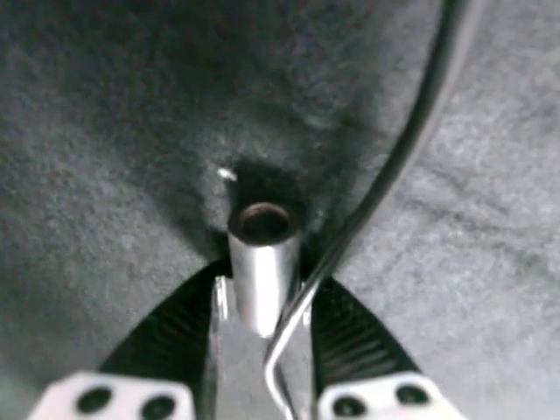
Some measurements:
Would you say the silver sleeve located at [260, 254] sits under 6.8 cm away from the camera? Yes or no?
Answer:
no
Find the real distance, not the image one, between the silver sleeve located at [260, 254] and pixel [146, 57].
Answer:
That's roughly 5.7 cm.
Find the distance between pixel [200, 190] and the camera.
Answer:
Looks like 12.6 cm.
